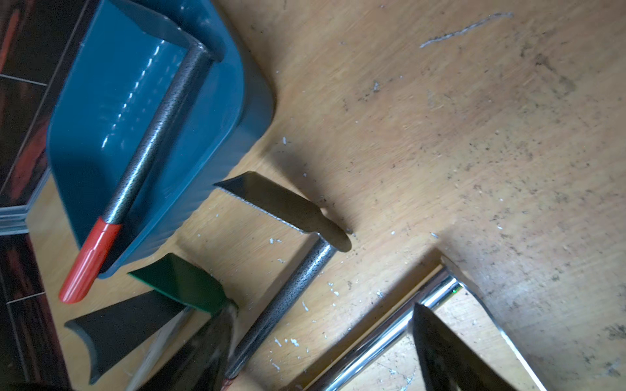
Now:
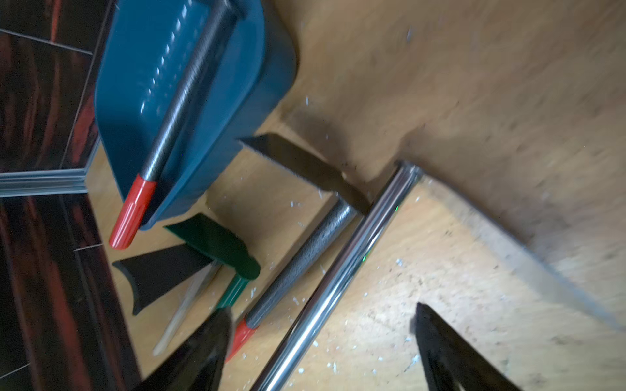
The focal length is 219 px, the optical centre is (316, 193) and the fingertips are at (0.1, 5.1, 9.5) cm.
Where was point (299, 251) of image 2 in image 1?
[280, 290]
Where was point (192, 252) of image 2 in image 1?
[161, 299]
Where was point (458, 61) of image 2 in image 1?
[418, 111]
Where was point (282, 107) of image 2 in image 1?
[260, 145]
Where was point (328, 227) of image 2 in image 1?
[310, 265]
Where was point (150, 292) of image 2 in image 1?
[110, 354]
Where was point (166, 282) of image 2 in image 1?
[130, 338]
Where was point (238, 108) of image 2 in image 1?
[217, 149]
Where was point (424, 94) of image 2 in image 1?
[392, 138]
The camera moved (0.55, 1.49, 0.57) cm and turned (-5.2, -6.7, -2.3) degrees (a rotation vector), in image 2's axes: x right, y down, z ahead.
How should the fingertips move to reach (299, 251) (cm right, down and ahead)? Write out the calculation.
Same point in image 1: (280, 290)
Lens distortion: small, but non-square pixels can throw off triangulation
Depth ≈ 23.5 cm
Right of the camera ≈ -1.9 cm
Down from the camera ≈ 5.7 cm
Offset = (right, down, depth) - fingertips = (-1.9, 5.7, 23.5) - (0.1, 5.1, 9.5) = (-2.0, 0.6, 14.0) cm
Is that point where the fingertips would close? no
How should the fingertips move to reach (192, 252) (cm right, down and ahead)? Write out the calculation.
Same point in image 1: (161, 299)
Lens distortion: small, but non-square pixels can throw off triangulation
Depth ≈ 28.9 cm
Right of the camera ≈ -16.5 cm
Down from the camera ≈ 7.2 cm
Offset = (right, down, depth) - fingertips = (-16.5, 7.2, 28.9) - (0.1, 5.1, 9.5) = (-16.6, 2.1, 19.4) cm
Is that point where the fingertips would close? no
